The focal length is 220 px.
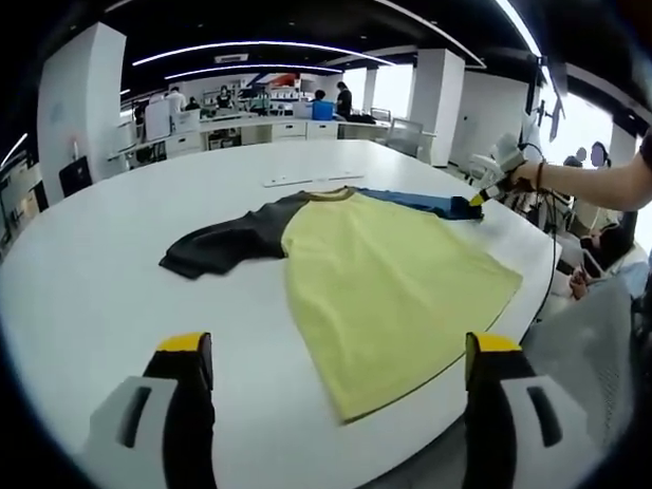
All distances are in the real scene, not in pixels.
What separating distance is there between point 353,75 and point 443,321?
7.615 m

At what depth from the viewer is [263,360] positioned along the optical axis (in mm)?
188

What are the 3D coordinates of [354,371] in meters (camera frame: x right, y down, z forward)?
(0.025, 0.118, 0.183)

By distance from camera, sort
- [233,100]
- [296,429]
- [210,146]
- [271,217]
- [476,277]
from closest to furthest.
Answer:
1. [296,429]
2. [476,277]
3. [271,217]
4. [210,146]
5. [233,100]

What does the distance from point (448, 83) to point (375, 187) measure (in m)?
4.380

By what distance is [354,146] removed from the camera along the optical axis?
3.410 ft

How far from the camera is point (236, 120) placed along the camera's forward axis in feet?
8.052

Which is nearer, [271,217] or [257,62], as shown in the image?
[271,217]

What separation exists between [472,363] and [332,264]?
23.9 cm

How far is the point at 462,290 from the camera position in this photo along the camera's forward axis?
0.271 m

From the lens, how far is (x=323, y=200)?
0.462m

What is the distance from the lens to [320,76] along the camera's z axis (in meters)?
5.705

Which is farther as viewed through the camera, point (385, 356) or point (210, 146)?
point (210, 146)

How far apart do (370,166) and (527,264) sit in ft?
1.950

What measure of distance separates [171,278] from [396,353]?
302 mm

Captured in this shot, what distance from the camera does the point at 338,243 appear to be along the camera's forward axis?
0.343 metres

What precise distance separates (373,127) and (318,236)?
2.911 metres

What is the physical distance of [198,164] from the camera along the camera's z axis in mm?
713

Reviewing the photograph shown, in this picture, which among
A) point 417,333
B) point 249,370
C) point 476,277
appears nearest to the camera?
point 249,370

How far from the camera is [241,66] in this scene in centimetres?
455.6

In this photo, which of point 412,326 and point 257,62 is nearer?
point 412,326

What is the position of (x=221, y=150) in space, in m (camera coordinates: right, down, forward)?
(-0.490, -0.433, 0.891)

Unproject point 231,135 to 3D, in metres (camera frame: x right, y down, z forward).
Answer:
(-2.032, -2.305, 4.064)
